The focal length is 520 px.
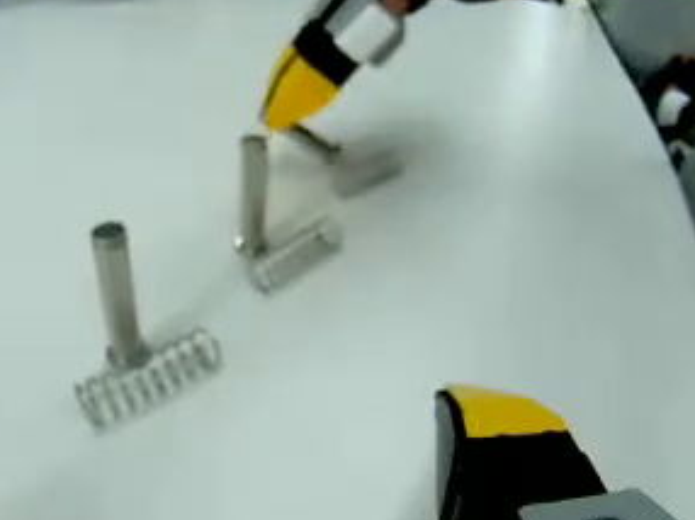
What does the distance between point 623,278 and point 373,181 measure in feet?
0.54

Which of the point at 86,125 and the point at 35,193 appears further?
the point at 86,125

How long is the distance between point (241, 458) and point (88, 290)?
0.346ft

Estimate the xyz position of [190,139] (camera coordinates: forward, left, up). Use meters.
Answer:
(0.340, 0.109, 0.084)

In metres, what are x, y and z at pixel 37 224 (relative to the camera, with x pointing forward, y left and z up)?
(0.235, 0.160, 0.014)

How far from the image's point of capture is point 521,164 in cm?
36.5

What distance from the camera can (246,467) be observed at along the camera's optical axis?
15.3 cm

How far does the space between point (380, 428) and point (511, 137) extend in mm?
306

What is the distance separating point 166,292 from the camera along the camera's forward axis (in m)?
0.21

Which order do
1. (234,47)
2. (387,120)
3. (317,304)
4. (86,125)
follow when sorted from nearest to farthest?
(317,304), (86,125), (387,120), (234,47)

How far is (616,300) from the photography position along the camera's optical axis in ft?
0.80

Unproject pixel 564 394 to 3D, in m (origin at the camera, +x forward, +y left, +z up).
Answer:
(0.192, -0.090, -0.056)

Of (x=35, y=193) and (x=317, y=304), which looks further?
(x=35, y=193)

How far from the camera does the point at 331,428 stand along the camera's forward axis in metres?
0.17

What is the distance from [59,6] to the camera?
0.82 m

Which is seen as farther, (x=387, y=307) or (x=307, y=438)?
(x=387, y=307)

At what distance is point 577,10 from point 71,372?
5.095 ft

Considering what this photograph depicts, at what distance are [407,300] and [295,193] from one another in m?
0.10

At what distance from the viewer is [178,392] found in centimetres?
17.2

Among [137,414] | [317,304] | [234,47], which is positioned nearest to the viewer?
[137,414]

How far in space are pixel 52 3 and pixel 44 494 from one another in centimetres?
110.0

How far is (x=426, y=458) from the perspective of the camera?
165 millimetres

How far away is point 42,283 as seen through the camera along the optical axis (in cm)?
20.2
